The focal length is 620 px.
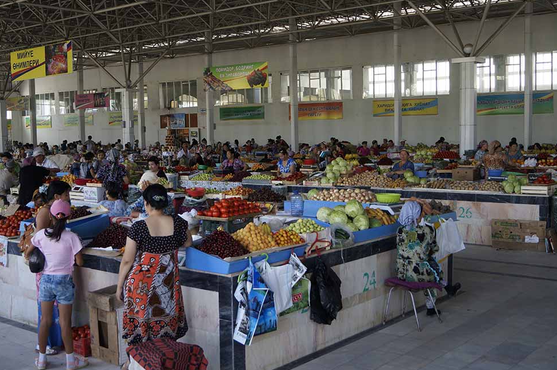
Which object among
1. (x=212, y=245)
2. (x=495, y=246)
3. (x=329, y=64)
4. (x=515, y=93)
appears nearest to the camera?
(x=212, y=245)

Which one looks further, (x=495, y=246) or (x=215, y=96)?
(x=215, y=96)

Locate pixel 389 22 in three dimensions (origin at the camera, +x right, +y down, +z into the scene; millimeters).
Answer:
(4572, -6671, 25352)

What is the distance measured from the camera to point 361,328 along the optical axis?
5899mm

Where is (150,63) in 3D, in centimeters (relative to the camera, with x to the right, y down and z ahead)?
(-781, -744, 3760)

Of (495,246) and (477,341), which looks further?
(495,246)

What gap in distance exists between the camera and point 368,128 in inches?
1153

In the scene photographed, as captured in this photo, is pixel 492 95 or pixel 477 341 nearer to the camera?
pixel 477 341

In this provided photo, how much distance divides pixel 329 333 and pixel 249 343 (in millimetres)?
1150

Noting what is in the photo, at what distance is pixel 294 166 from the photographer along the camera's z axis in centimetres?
1291

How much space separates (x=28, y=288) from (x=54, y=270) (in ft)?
4.95

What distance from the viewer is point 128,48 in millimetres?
32695

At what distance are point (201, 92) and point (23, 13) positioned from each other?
1151cm

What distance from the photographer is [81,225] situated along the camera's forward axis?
6192mm

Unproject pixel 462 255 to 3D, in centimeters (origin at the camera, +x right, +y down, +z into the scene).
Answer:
(285, 109, 956)

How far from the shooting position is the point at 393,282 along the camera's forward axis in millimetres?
5988

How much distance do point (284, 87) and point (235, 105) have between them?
3.50 m

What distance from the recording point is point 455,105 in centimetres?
2652

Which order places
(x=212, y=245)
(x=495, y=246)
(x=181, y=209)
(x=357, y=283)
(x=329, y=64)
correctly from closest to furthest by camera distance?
(x=212, y=245) → (x=357, y=283) → (x=181, y=209) → (x=495, y=246) → (x=329, y=64)

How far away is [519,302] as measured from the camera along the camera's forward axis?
6.86 metres

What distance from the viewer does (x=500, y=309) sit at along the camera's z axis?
21.7ft

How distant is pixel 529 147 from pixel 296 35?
10330 mm

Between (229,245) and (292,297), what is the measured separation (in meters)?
0.67
